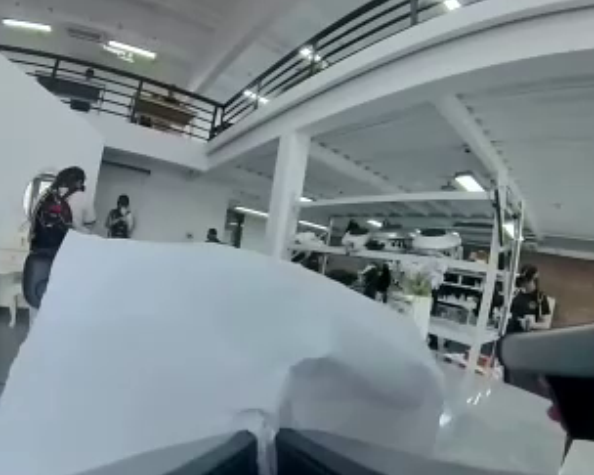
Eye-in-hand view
(1) Range to the spot at pixel 346,86 (meters)? Round it.
Solution: 2.5 m
(2) Range to the spot at pixel 319,129 (meters)? Round it.
Solution: 2.9 m
(3) Range to the spot at pixel 161,135 (meters)? Round it.
Solution: 4.3 m
(4) Range to the spot at pixel 477,65 (meters)? Round it.
Solution: 1.6 m
(5) Range to the spot at pixel 2,202 (meters)? Round it.
Solution: 2.1 m
(6) Range to the spot at pixel 6,231 (meters)? Round it.
Solution: 2.1 m
